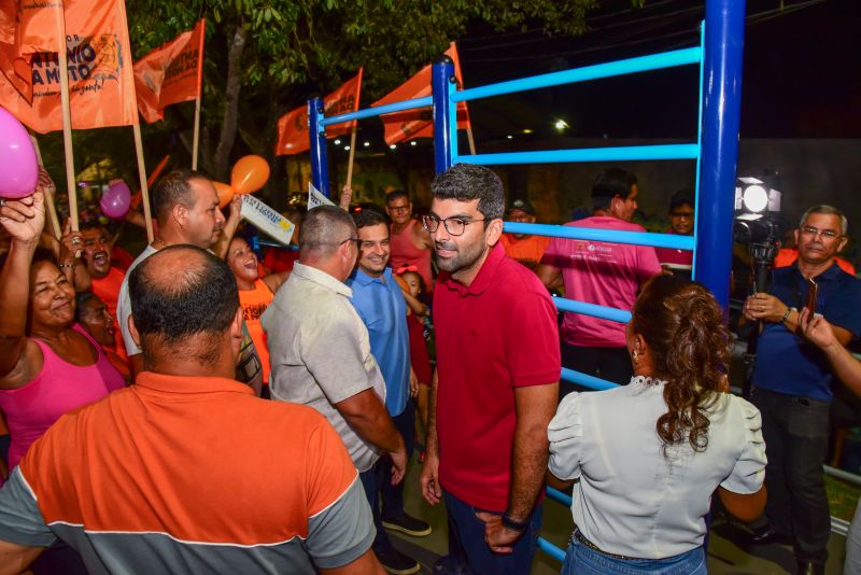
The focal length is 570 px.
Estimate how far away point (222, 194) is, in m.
4.617
